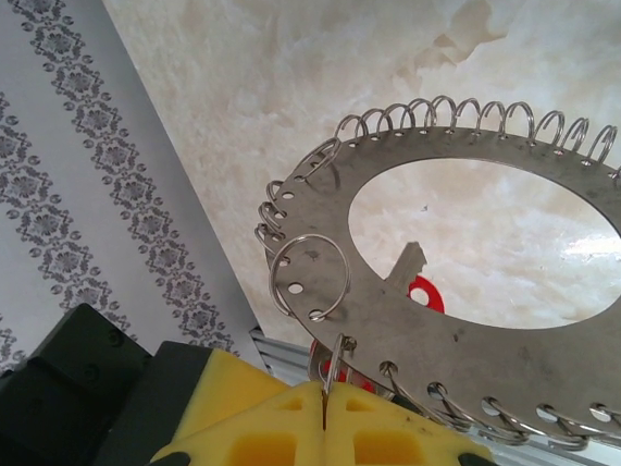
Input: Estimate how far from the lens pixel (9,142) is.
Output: 61.1 cm
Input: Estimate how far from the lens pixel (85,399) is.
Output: 14.0 cm
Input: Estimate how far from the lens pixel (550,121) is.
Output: 23.1 cm
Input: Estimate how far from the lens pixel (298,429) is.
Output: 7.0 cm
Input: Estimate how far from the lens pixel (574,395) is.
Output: 9.5 cm
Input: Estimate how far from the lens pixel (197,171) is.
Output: 64.2 cm
